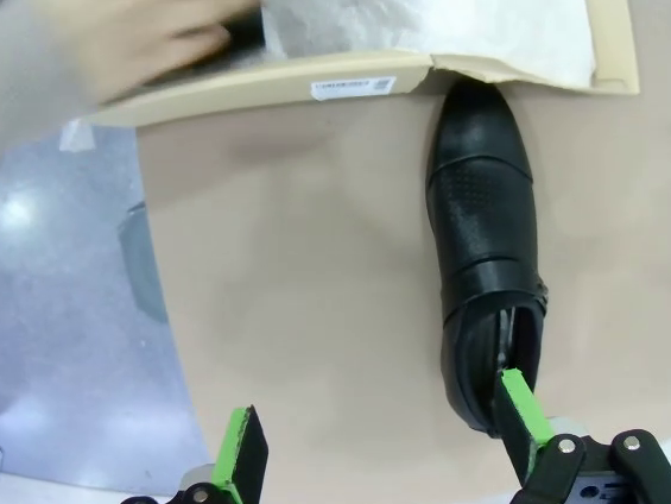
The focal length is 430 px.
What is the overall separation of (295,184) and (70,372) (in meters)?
1.448

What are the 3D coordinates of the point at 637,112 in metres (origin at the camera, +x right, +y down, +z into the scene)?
(0.282, -0.137, 0.321)

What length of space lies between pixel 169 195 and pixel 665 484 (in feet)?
1.190

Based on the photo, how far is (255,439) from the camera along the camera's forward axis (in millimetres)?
120

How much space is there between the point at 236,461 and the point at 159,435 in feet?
5.063

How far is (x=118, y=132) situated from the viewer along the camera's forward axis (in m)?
1.150

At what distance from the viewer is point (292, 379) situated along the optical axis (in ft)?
1.240

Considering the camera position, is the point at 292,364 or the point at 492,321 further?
the point at 292,364

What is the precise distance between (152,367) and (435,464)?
46.29 inches

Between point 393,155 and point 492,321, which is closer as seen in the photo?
point 492,321

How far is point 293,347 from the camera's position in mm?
370

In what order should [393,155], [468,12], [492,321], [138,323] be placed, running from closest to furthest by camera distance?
[468,12] → [492,321] → [393,155] → [138,323]

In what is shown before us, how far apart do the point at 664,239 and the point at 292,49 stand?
1.278 ft

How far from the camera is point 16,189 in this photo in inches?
46.31

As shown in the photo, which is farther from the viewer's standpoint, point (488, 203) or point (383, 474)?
point (383, 474)

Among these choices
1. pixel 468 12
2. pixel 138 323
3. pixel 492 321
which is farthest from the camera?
pixel 138 323

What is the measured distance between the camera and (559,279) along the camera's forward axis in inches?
14.06

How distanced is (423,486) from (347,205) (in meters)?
0.310

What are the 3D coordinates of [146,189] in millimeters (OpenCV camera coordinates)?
(-161, -54, 340)

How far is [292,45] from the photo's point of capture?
0.780ft

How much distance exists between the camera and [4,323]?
50.40 inches

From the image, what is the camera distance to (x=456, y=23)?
21.2 cm

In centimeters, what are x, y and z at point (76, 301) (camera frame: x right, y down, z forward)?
(-87.7, 15.4, 126.5)
